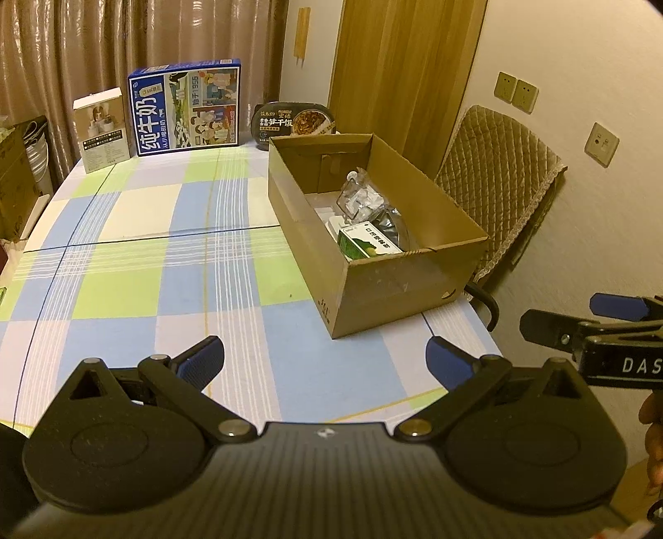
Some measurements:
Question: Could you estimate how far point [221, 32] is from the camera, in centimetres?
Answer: approx. 115.8 centimetres

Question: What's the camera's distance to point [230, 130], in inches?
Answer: approx. 27.9 inches

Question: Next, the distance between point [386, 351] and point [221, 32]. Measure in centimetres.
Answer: approx. 159.5 centimetres

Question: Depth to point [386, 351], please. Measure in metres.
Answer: approx. 0.378 metres

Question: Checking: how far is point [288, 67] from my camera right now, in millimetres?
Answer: approx. 1238 millimetres

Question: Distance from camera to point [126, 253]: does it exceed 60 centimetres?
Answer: no

